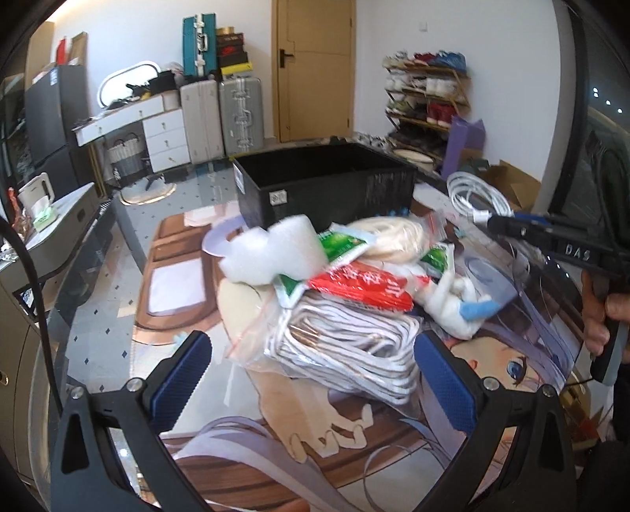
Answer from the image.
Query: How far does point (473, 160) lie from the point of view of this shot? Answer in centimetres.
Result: Approx. 114.6 centimetres.
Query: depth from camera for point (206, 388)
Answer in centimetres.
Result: Approx. 12.9 centimetres.
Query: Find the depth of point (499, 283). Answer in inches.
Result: Approx. 7.9 inches.
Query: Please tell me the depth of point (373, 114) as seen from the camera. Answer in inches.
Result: Approx. 84.2 inches.
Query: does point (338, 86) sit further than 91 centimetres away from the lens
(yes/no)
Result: Yes.
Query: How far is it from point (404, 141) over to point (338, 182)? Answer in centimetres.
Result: Approx. 176.7 centimetres.
